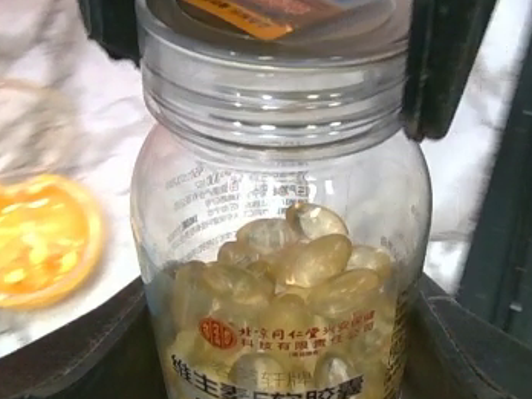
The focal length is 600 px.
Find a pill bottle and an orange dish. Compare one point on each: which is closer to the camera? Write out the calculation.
Pill bottle: at (282, 185), depth ≈ 7.8 cm
Orange dish: at (23, 242), depth ≈ 31.0 cm
Compare the depths: 7.8 < 31.0
Closer to the camera: pill bottle
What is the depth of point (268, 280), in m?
0.09
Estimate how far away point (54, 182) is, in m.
0.32
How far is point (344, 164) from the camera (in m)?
0.08
